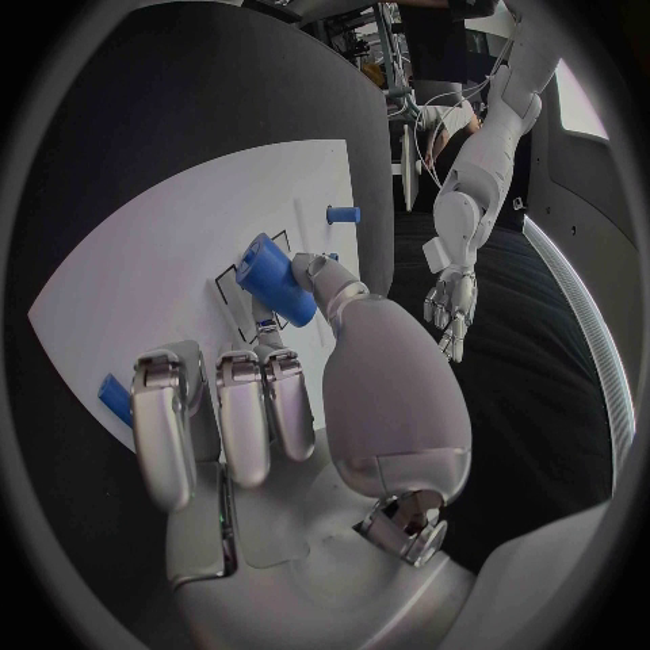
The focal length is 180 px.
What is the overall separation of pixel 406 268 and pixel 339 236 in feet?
4.478

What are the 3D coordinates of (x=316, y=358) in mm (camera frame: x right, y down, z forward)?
(-6, 40, 274)

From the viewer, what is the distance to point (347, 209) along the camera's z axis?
0.697ft

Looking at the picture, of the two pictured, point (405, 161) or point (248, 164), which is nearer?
point (248, 164)

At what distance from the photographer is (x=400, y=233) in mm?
1887

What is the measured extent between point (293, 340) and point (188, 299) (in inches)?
5.09

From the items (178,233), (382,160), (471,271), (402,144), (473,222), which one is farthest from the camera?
(402,144)

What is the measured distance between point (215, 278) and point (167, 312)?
43 millimetres

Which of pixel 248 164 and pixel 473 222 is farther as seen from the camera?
pixel 473 222

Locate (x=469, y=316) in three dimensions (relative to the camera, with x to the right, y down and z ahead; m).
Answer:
(0.270, -0.013, 0.265)

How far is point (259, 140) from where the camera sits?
134 mm

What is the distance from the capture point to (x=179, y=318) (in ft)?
0.351

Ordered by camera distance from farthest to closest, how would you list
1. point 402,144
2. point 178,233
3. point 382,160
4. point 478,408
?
point 402,144 > point 478,408 > point 382,160 > point 178,233

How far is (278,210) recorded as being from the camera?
16.7cm

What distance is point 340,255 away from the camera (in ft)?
0.943

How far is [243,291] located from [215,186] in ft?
0.244

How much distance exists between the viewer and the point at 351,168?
0.959 feet

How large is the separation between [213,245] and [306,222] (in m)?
0.118

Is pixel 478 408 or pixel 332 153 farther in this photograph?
pixel 478 408

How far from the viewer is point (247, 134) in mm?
123

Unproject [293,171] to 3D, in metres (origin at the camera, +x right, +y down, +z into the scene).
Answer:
(-0.030, -0.137, 0.173)

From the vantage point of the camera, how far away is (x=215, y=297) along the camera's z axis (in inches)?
5.11

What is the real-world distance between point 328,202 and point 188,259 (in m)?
0.195
